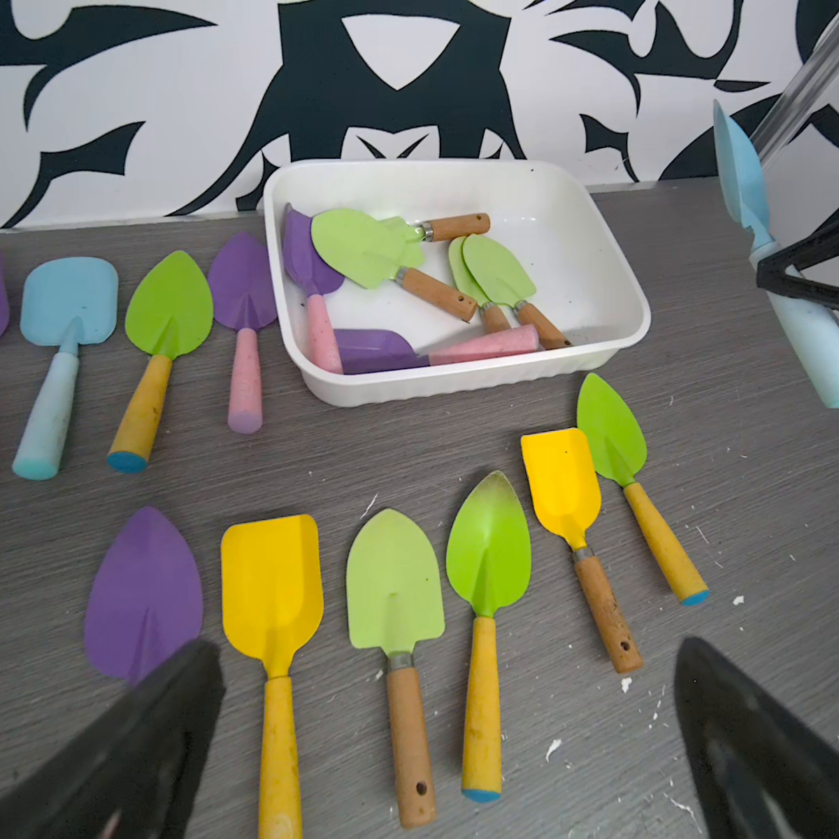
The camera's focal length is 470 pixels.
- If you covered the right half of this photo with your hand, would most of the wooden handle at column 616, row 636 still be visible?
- No
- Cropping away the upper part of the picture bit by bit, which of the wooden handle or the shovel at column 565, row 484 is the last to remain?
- The wooden handle
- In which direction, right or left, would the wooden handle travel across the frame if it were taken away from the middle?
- Right
